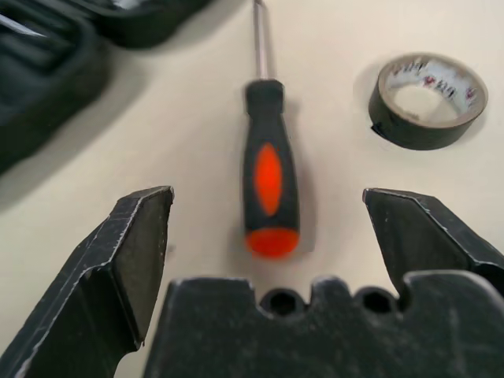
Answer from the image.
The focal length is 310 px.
(1) Would a ruler show the tape roll located at (415, 122) as wider than 7 cm?
Solution: no
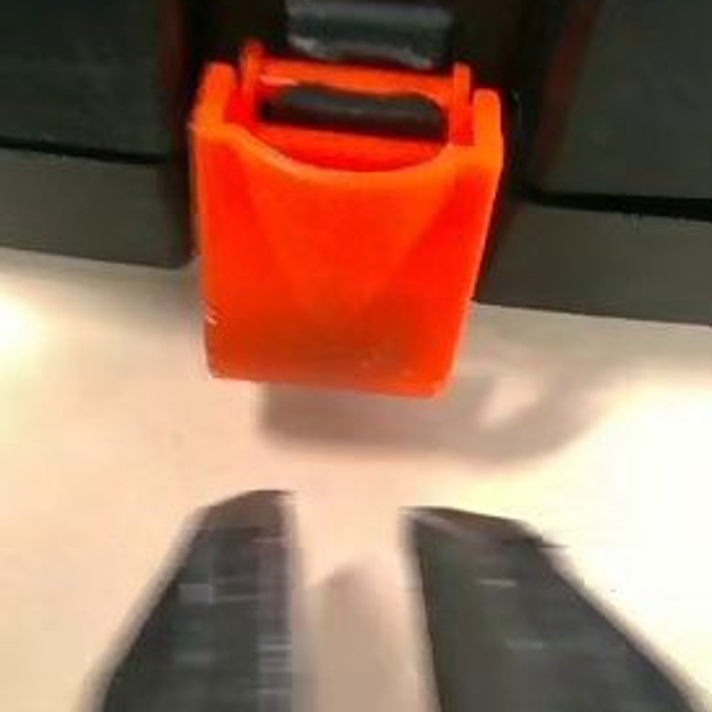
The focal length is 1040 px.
(2) Would a ruler show the orange latch located at (348, 181) as wider than 5 cm?
Solution: no
